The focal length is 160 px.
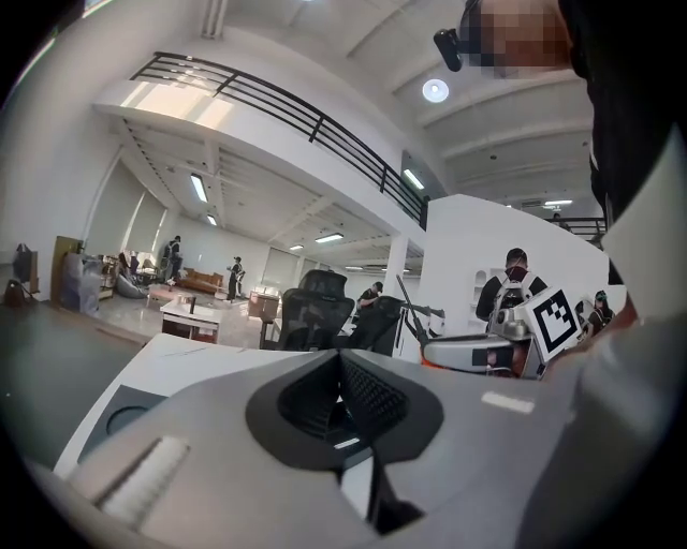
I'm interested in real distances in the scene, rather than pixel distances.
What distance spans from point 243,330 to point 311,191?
324.0 cm

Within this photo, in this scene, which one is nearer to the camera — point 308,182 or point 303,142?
point 303,142

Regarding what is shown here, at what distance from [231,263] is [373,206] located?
5600 mm

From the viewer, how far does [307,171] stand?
6.096ft

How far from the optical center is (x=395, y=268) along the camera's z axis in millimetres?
3031

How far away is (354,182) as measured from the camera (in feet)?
7.523

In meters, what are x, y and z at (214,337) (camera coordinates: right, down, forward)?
(-1.527, 0.784, 1.576)

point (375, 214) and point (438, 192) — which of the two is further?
point (438, 192)

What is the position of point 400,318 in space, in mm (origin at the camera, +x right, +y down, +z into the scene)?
(854, 673, 2196)

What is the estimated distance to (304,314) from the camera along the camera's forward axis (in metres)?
1.011

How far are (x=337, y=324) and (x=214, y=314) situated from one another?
56.15 inches

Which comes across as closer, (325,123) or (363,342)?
(363,342)

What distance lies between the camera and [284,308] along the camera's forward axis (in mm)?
932

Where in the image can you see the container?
(113, 424)

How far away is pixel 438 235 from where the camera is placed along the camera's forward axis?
3.456 m

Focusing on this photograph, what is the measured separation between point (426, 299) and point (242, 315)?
479.2 cm

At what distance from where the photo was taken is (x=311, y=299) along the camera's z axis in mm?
1005

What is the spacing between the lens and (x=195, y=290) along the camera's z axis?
4853 millimetres
